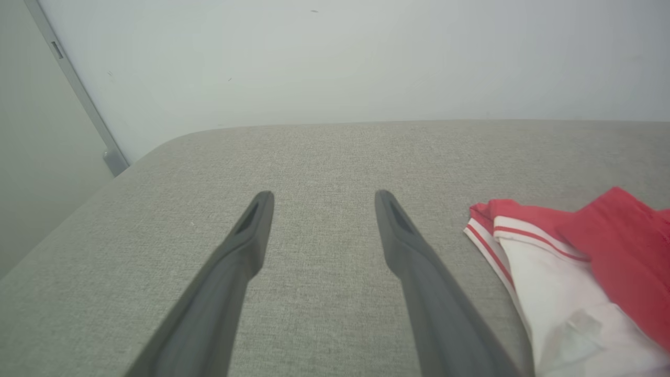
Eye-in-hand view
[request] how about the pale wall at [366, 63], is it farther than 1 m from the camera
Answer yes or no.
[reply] no
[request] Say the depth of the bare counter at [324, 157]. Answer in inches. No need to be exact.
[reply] approx. 13 in
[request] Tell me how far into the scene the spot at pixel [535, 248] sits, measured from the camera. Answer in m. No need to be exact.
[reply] approx. 0.17 m
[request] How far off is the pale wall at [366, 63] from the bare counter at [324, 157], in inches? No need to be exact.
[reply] approx. 12 in
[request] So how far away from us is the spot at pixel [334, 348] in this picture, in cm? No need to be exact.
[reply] approx. 16 cm
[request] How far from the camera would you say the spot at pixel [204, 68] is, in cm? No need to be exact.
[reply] approx. 57 cm
